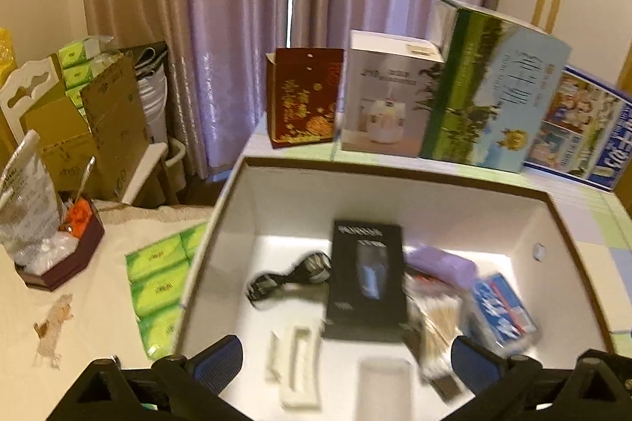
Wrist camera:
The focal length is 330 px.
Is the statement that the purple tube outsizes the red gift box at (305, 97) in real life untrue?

yes

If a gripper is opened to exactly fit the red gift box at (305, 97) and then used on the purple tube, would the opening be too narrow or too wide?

too wide

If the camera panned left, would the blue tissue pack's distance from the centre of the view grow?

yes

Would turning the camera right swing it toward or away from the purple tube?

toward

